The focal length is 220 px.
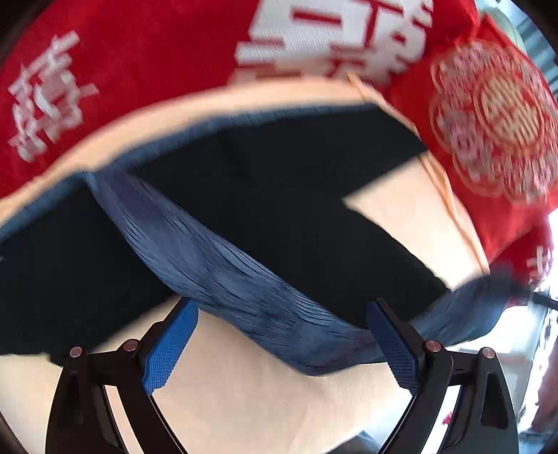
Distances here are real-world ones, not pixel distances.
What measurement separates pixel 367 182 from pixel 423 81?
304mm

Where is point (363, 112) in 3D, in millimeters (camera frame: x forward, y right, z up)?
(307, 138, 189)

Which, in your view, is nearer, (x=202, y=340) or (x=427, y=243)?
(x=202, y=340)

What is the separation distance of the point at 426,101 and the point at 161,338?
501mm

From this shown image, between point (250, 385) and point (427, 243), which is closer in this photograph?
point (250, 385)

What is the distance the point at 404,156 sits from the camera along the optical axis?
0.953 feet

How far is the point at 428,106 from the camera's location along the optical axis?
305 millimetres

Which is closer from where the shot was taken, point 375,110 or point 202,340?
point 202,340

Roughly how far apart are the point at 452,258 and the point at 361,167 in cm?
19.5

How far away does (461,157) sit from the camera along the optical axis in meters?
0.282

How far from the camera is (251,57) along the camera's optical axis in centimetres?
22.2

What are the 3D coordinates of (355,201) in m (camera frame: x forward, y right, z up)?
(0.236, 0.087, 0.030)

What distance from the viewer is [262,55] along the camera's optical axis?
22.5 centimetres

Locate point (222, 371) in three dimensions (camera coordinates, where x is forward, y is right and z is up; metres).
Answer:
(0.137, -0.043, -0.110)

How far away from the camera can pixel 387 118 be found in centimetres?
32.1

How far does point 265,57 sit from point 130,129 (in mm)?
198

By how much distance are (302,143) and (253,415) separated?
0.925 feet

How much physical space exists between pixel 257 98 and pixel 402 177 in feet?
0.759

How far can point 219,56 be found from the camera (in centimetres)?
20.1

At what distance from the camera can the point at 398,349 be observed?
63 millimetres
